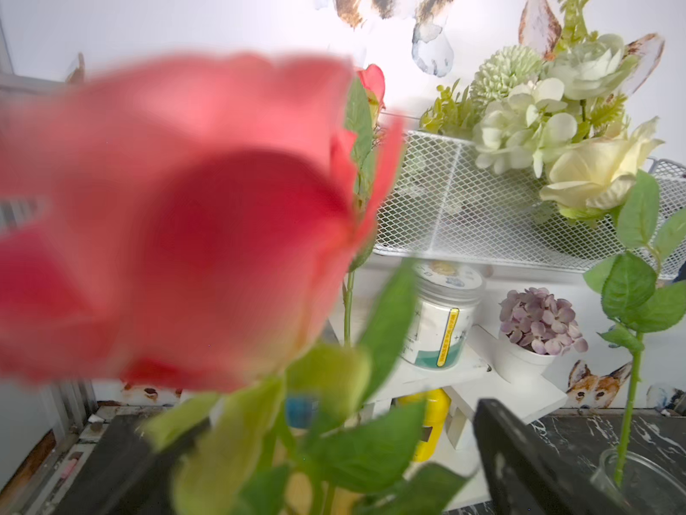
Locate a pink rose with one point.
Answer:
[164,223]

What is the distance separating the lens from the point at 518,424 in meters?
0.083

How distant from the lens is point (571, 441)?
20.41 inches

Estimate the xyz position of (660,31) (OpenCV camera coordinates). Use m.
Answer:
(0.396, -0.264, 0.352)

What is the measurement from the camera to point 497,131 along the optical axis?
0.230m

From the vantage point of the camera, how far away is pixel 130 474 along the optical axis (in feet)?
0.222

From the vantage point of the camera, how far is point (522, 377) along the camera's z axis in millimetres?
381

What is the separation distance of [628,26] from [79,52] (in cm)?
63.2

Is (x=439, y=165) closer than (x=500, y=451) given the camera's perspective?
No

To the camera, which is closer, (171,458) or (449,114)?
(171,458)

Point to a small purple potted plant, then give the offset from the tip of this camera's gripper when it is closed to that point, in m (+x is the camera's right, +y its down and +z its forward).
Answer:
(537, 321), offset (0.237, 0.024, 0.256)

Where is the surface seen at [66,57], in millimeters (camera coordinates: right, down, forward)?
(-289, -196, 297)

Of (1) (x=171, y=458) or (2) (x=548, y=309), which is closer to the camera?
(1) (x=171, y=458)

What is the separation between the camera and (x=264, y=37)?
311 mm

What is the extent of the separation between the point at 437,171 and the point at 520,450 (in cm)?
21.6

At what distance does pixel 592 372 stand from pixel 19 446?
0.943m

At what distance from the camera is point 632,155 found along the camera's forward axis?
198 mm

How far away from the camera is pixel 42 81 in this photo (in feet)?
0.954

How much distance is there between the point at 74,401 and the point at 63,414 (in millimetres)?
18
